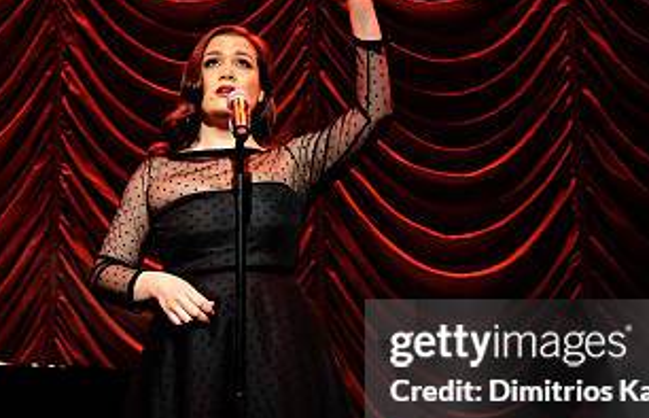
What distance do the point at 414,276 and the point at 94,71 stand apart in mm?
1323

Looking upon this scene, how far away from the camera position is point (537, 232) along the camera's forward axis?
431 cm

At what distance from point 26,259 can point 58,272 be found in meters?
0.12

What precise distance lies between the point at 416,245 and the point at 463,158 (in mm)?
347

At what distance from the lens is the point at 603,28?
4499 mm

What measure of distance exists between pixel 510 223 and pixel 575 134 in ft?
1.30

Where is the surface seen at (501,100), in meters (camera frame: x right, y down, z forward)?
(0.62, -0.38, 4.40)

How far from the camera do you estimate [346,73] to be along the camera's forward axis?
14.2 ft

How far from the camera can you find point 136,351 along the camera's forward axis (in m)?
4.08

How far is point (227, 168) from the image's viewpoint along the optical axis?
253cm

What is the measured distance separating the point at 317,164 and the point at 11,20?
214 cm

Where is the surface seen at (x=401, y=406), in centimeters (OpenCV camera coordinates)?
(26, 65, 415)

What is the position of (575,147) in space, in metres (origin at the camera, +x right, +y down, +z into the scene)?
(0.87, -0.21, 4.38)

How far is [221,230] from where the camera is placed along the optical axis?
97.1 inches

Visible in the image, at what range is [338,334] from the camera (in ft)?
13.7

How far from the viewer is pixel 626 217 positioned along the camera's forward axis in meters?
4.37

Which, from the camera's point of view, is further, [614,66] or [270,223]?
[614,66]

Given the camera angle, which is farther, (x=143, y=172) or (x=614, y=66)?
(x=614, y=66)

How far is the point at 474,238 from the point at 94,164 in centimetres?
133

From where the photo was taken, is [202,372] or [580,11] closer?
[202,372]

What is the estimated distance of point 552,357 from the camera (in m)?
4.23
